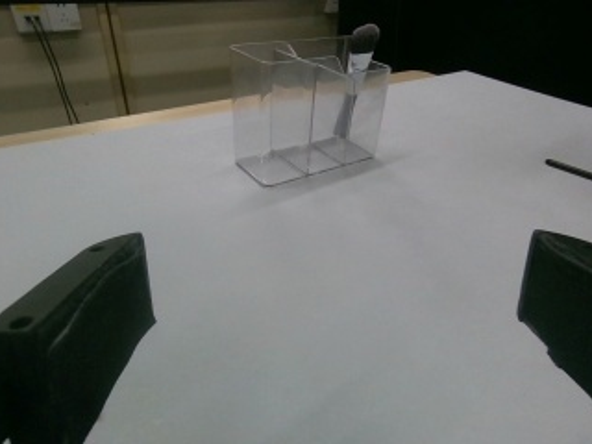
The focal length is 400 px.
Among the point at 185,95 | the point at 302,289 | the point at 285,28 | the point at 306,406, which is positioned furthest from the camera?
the point at 285,28

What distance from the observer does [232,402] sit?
0.177 m

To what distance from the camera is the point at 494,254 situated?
275mm

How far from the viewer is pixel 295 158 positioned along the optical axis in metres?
0.331

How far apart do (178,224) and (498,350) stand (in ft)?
0.703

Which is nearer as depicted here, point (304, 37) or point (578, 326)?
point (578, 326)

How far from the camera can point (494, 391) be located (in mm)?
188

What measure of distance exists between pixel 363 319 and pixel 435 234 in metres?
0.104

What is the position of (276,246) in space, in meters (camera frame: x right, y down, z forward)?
(-0.013, 0.017, 0.270)

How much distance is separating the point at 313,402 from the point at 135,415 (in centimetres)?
7.7

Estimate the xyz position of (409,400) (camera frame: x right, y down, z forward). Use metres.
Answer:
(0.052, 0.081, 0.182)

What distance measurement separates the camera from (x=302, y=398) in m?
0.181

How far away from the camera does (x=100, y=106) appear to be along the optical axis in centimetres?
138.6

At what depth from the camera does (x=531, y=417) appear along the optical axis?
0.585 ft

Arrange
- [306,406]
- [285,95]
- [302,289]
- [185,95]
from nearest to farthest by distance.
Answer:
1. [306,406]
2. [302,289]
3. [285,95]
4. [185,95]

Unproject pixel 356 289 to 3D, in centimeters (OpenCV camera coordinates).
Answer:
(3.6, 4.0, 24.0)

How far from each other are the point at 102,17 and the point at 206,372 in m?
1.415

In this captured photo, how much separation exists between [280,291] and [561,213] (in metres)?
0.245

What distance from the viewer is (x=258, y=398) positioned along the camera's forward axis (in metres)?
0.180

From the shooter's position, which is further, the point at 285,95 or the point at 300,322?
the point at 285,95

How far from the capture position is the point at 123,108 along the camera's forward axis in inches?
56.46

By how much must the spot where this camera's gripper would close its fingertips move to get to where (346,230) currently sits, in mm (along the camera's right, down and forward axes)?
(27, -2, 176)

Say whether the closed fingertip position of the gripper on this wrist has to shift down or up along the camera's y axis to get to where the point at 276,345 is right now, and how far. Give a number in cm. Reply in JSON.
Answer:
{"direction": "down", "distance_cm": 5.5}

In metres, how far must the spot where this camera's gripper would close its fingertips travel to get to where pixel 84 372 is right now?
0.068

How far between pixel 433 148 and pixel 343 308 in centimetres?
25.4

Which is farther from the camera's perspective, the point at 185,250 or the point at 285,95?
the point at 285,95

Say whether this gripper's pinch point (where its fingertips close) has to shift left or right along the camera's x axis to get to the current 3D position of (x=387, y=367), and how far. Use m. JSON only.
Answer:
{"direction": "right", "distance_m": 0.036}
